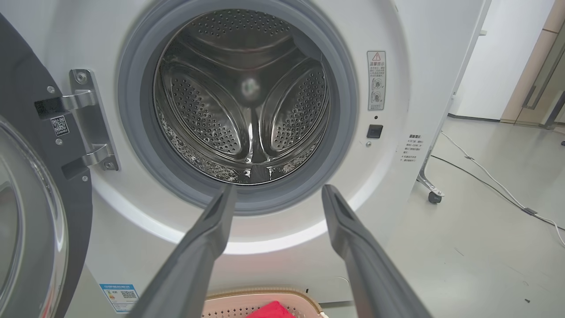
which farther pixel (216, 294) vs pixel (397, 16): pixel (216, 294)
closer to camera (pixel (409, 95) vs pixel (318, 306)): pixel (409, 95)
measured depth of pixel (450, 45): 27.3 centimeters
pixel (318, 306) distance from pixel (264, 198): 25.1 centimeters
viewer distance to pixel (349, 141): 34.3 centimeters
